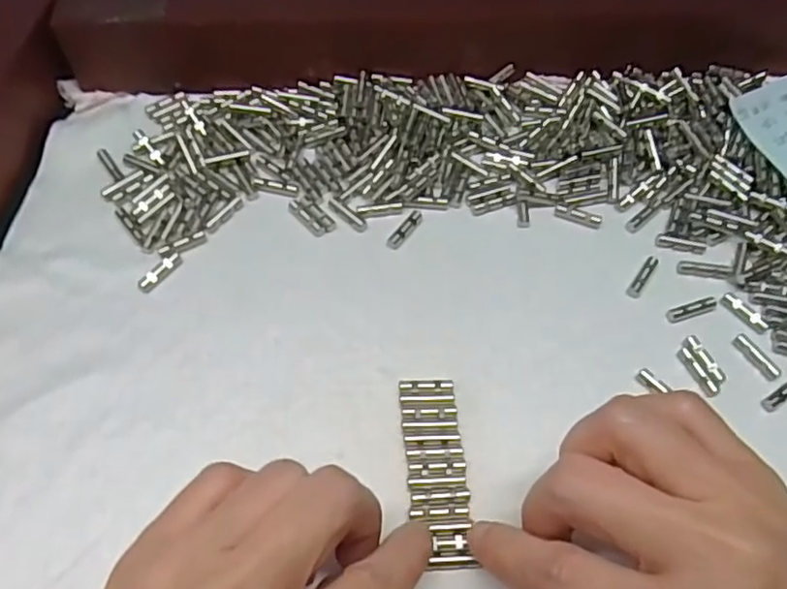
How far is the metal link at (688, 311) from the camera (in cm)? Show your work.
Opposite edges: (666, 318), (717, 301)
True span ≈ 2.1 cm
Span in pixels = √((717 - 666)² + (318 - 301)²) = 54 px
Focal length ≈ 640 px
Depth = focal length × true span / span in pixels = 640 × 2.1 / 54 = 24.9 cm
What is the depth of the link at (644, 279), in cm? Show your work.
Opposite edges: (654, 256), (630, 296)
True span ≈ 1.9 cm
Span in pixels = √((654 - 630)² + (296 - 256)²) = 47 px
Depth = focal length × true span / span in pixels = 640 × 1.9 / 47 = 25.9 cm
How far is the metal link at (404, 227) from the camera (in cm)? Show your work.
Opposite edges: (421, 212), (389, 247)
True span ≈ 2.0 cm
Span in pixels = √((421 - 389)² + (247 - 212)²) = 47 px
Depth = focal length × true span / span in pixels = 640 × 2.0 / 47 = 27.2 cm
